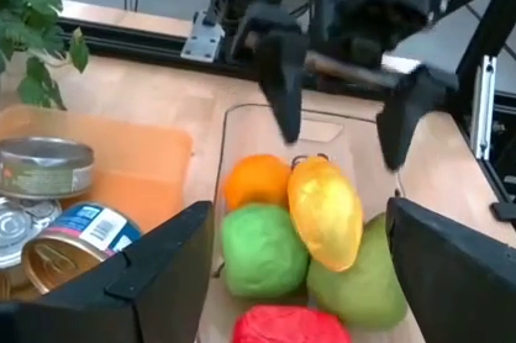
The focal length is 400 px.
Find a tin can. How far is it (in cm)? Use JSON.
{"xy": [91, 231], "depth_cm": 27.8}
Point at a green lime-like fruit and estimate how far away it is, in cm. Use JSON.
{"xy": [264, 251], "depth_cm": 30.0}
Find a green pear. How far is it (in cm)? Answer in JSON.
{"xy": [358, 293], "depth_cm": 28.4}
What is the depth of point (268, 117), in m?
0.56
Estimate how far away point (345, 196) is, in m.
0.28
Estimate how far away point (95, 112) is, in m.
0.51
